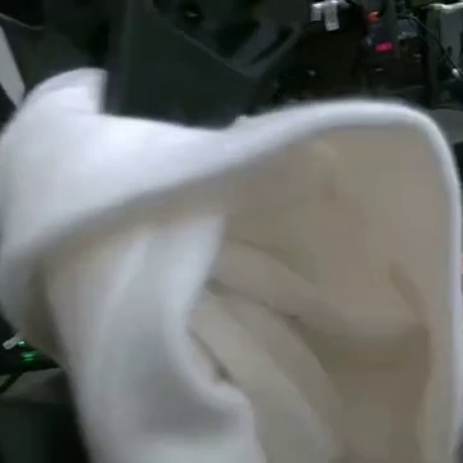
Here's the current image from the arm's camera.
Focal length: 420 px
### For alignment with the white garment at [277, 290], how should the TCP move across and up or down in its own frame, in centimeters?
Left: 1.4 centimetres and up: 1.8 centimetres

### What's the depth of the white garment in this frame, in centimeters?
7.8 centimetres

